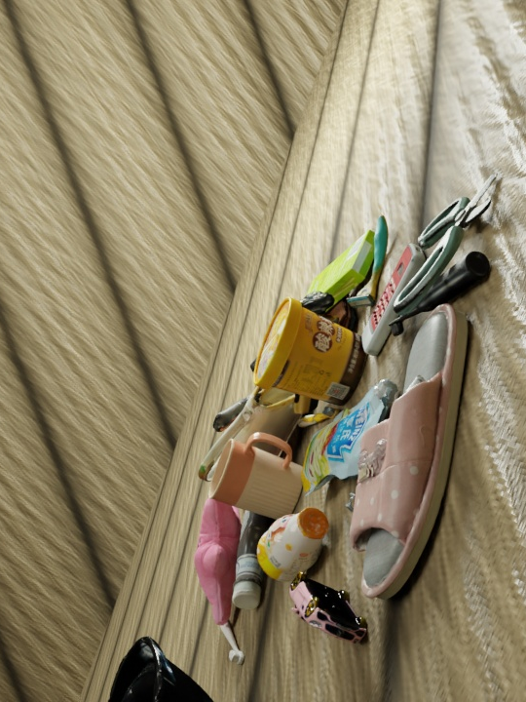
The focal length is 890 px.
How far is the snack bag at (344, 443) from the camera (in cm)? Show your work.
Edge pixels: (396, 384), (306, 492)
Physical size ≈ 15.4 cm
Size in pixels = √((396 − 306)² + (492 − 384)²) = 141 px
Distance = focal length × physical size / size in pixels = 890 × 15.4 / 141 = 97.2 cm
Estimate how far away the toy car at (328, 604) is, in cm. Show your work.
Edge pixels: (289, 594), (368, 625)
Physical size ≈ 7.7 cm
Size in pixels = √((368 − 289)² + (625 − 594)²) = 85 px
Distance = focal length × physical size / size in pixels = 890 × 7.7 / 85 = 80.6 cm
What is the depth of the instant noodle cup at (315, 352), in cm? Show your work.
Edge pixels: (263, 339), (360, 378)
Physical size ≈ 13.1 cm
Size in pixels = √((360 − 263)² + (378 − 339)²) = 105 px
Distance = focal length × physical size / size in pixels = 890 × 13.1 / 105 = 111.0 cm
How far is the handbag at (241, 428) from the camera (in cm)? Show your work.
Edge pixels: (198, 469), (299, 417)
Physical size ≈ 16.3 cm
Size in pixels = √((299 − 198)² + (469 − 417)²) = 114 px
Distance = focal length × physical size / size in pixels = 890 × 16.3 / 114 = 127.3 cm
